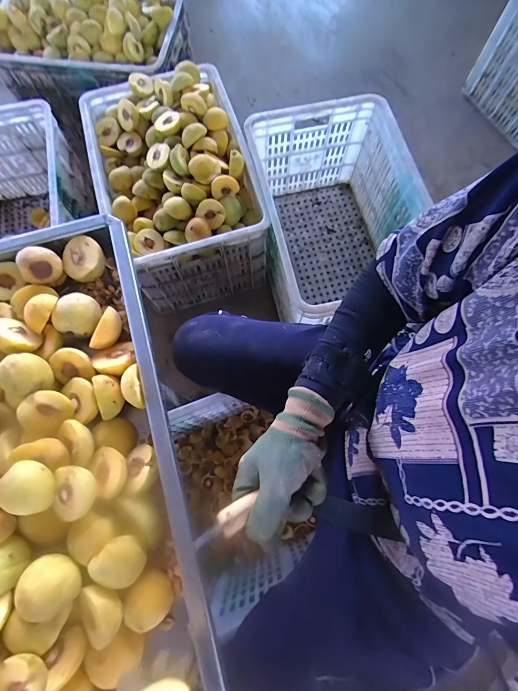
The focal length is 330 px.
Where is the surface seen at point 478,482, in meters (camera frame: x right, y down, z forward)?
(0.154, 0.097, 0.231)

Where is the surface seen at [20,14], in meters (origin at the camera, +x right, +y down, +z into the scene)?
(-0.615, -0.852, 0.844)

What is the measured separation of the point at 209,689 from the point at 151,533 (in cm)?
15.6

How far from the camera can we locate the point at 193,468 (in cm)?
78.8

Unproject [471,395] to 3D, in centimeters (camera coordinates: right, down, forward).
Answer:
(14.8, 3.5, 22.8)

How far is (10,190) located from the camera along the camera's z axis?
38.71 inches

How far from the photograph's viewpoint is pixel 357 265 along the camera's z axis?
956mm

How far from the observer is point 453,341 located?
26.1 cm

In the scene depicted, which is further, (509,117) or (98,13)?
(509,117)

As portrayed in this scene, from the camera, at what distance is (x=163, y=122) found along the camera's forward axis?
738mm

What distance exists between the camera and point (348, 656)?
433 mm

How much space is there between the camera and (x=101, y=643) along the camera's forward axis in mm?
354

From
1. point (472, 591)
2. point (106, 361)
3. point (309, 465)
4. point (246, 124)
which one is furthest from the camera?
point (246, 124)

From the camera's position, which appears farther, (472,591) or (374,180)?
(374,180)

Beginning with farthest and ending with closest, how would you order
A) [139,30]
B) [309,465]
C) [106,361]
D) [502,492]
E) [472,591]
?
[139,30] → [106,361] → [309,465] → [472,591] → [502,492]

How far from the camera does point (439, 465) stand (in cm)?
25.7

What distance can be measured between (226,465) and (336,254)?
659mm

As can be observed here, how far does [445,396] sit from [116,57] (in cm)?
113.2

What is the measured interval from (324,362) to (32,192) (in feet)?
3.653

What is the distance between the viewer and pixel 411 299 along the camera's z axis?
0.328 m

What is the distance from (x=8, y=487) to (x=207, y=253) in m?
0.545

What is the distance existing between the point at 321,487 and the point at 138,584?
0.835 ft

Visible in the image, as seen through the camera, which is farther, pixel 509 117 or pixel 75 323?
pixel 509 117
